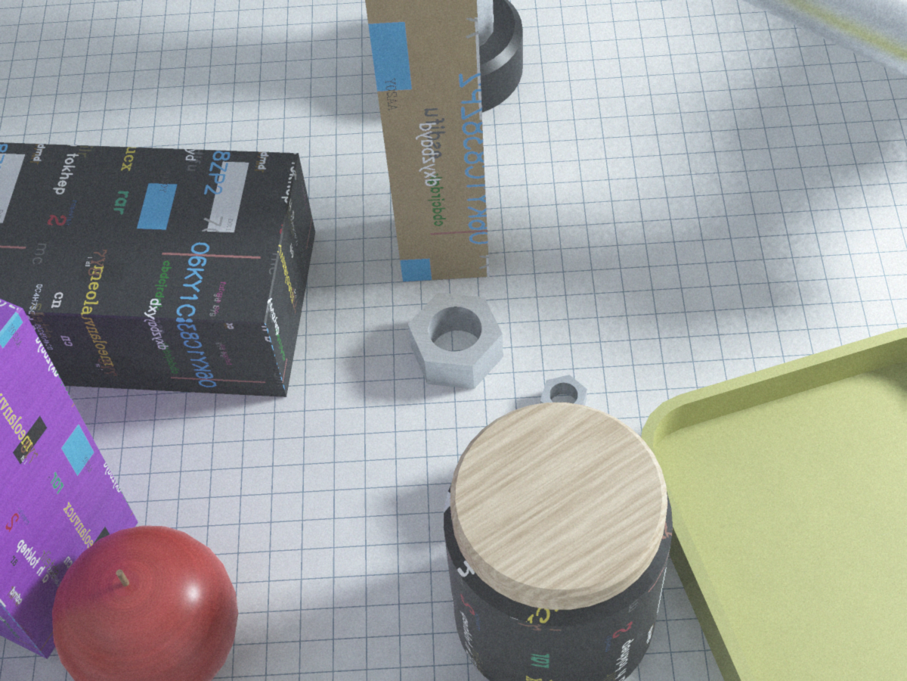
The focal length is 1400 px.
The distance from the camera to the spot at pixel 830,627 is 0.58 meters.
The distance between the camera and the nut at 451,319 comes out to 0.67 meters.
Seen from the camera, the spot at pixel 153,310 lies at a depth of 0.61 meters.
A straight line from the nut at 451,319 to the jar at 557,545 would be 0.20 meters long.
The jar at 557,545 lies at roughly 0.49 meters from the camera.
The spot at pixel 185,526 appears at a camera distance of 0.62 meters.
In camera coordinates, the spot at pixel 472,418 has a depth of 0.65 meters.
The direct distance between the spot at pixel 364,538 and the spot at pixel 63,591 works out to 0.13 meters.
